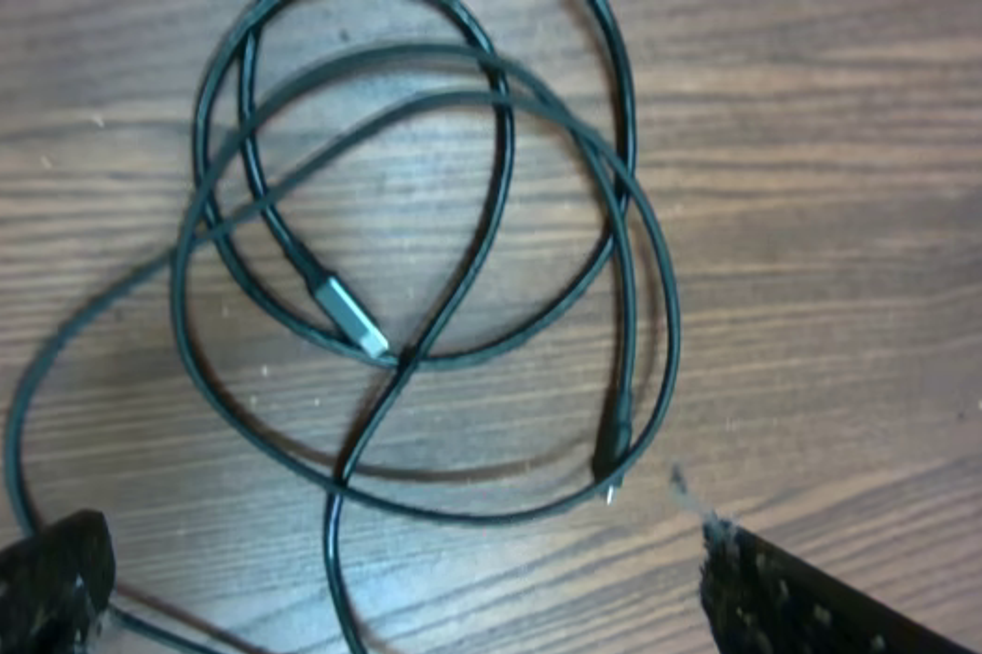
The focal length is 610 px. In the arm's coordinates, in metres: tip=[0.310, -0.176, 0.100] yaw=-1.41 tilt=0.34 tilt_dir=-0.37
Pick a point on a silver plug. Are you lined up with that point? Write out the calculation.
Silver plug: at (356, 321)
Going straight down, the gripper lands at: (355, 385)
Offset right in the picture ≈ 0.000 m
Offset up in the picture ≈ 0.022 m
Picture right, in the arm's axes = (cos(yaw), sin(yaw)) = (cos(-1.41), sin(-1.41)) = (0.160, -0.987)
Picture up, in the arm's axes = (-sin(yaw), cos(yaw)) = (0.987, 0.160)
Move = offset right × picture right + offset up × picture up = 0.000 × (0.160, -0.987) + 0.022 × (0.987, 0.160) = (0.022, 0.004) m
Goal = tip + move = (0.310, -0.176) + (0.022, 0.004) = (0.332, -0.172) m
Length of the move = √(0.022² + 0.004²) = 0.022 m
Lined up (within 0.02 m)? 0.022 ≥ 0.02, so no
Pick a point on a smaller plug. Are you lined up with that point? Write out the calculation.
Smaller plug: at (608, 457)
Going straight down, the gripper lands at: (355, 385)
Offset right in the picture ≈ 0.091 m
Offset up in the picture ≈ -0.030 m
Picture right, in the arm's axes = (cos(yaw), sin(yaw)) = (cos(-1.41), sin(-1.41)) = (0.160, -0.987)
Picture up, in the arm's axes = (-sin(yaw), cos(yaw)) = (0.987, 0.160)
Move = offset right × picture right + offset up × picture up = 0.091 × (0.160, -0.987) + (-0.030) × (0.987, 0.160) = (-0.015, -0.095) m
Goal = tip + move = (0.310, -0.176) + (-0.015, -0.095) = (0.295, -0.271) m
Length of the move = √((-0.015)² + (-0.095)²) = 0.096 m
Lined up (within 0.02 m)? 0.096 ≥ 0.02, so no
